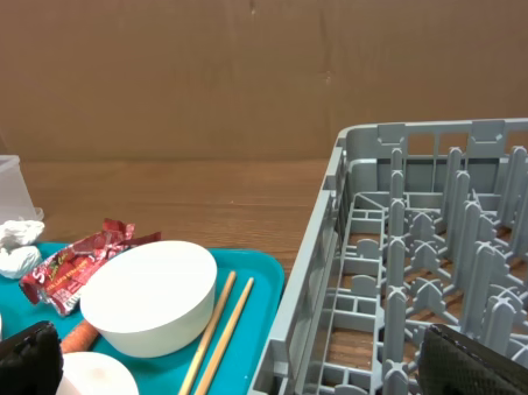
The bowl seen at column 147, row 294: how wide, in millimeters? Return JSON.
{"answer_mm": 113}

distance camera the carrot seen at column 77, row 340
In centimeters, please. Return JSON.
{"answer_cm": 32.0}

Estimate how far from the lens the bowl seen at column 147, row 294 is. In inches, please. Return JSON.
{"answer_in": 13.0}

